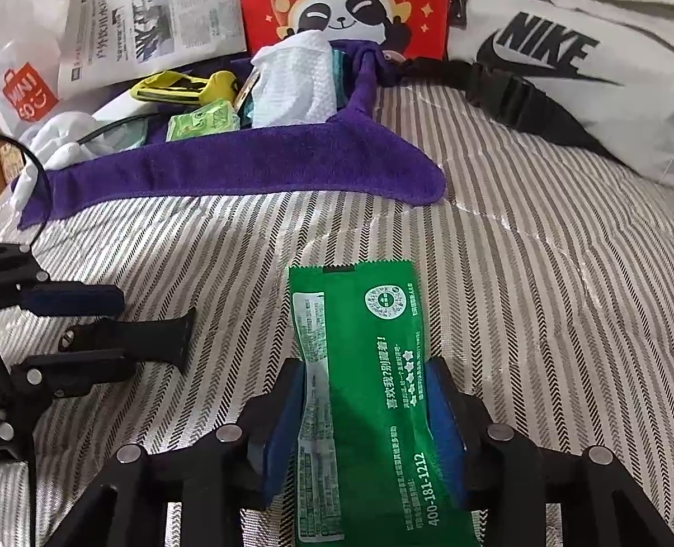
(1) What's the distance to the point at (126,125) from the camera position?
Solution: 0.270 meters
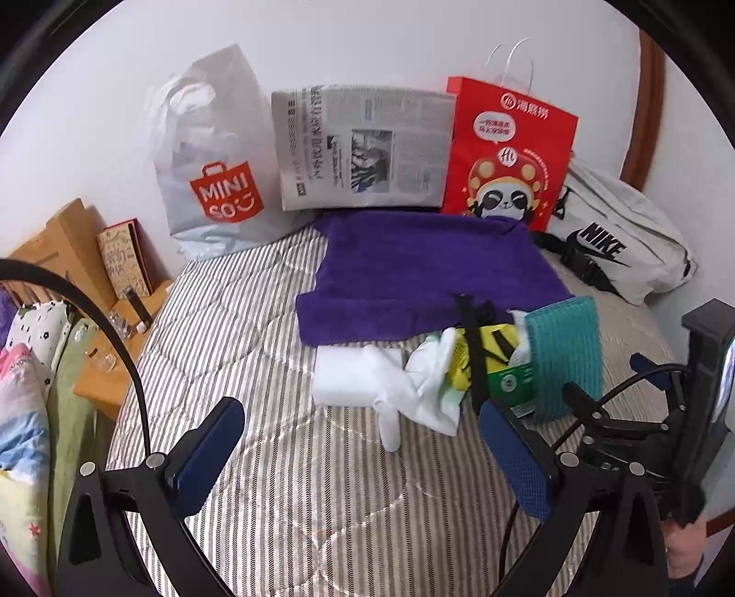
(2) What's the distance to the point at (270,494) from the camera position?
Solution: 0.196 meters
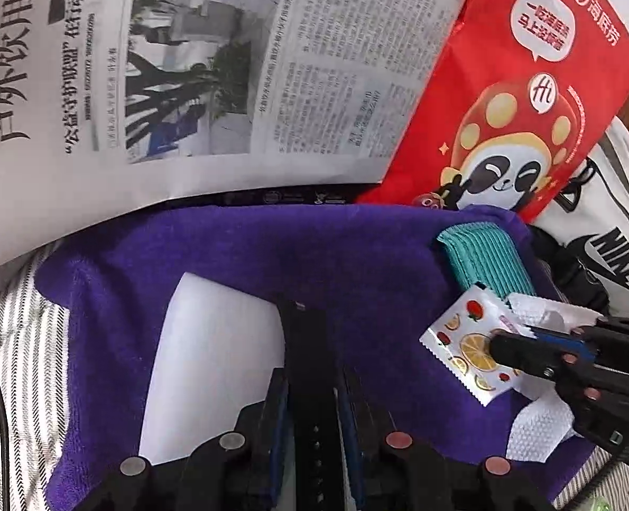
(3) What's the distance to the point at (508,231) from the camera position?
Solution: 0.251 meters
